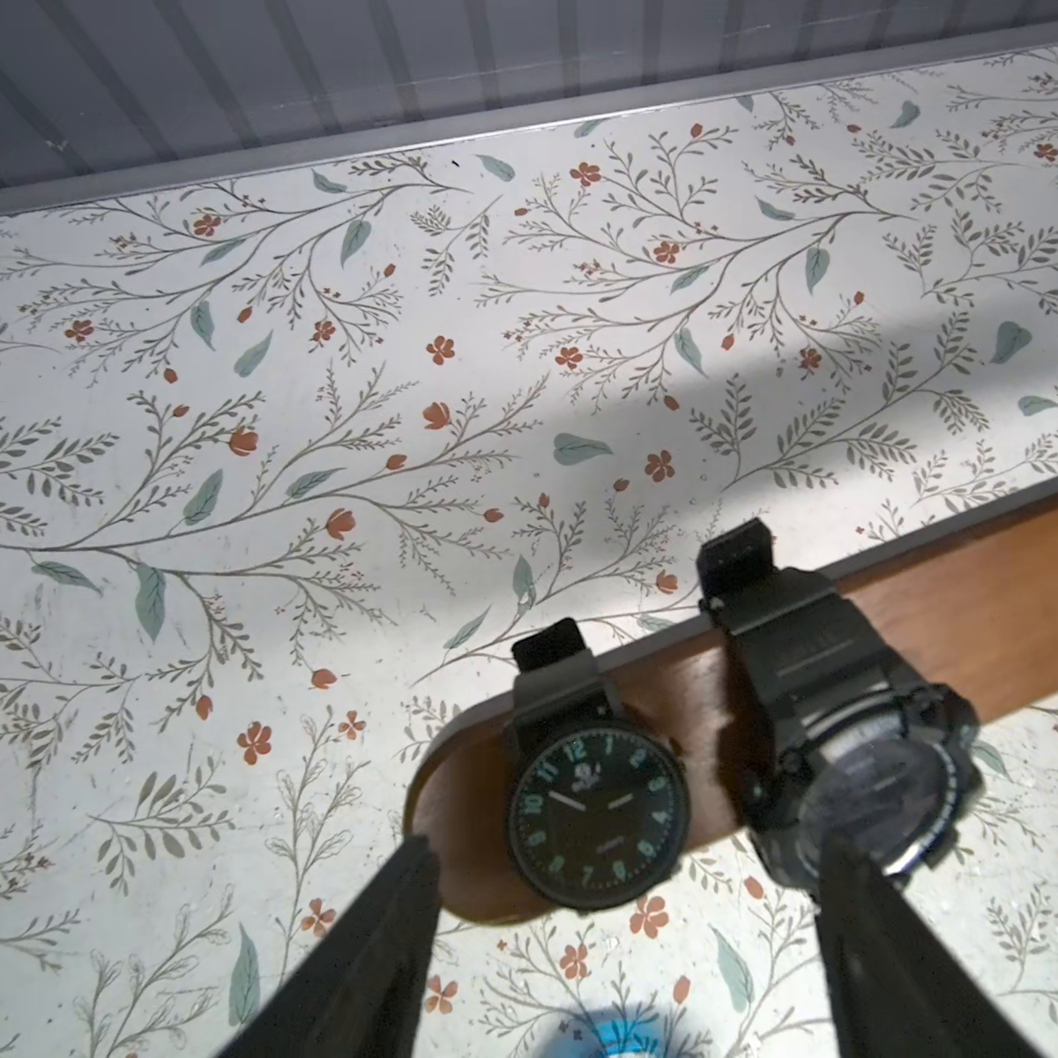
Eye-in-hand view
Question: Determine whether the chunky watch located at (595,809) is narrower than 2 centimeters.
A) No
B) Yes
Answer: A

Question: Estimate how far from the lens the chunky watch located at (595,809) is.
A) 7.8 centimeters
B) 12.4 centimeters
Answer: B

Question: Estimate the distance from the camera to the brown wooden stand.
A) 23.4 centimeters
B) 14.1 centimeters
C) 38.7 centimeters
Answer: B

